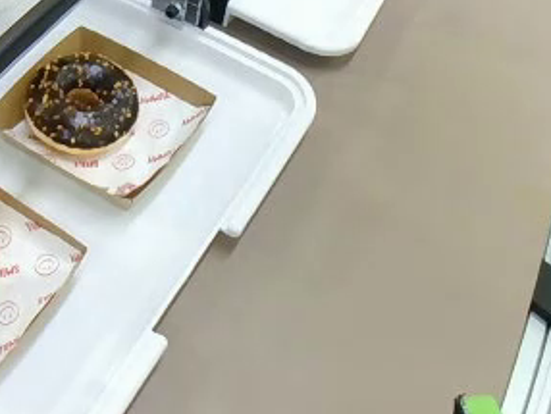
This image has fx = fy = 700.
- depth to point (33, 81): 533 mm
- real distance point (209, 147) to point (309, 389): 214 mm
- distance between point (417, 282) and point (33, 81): 351 mm
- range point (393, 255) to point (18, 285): 298 mm
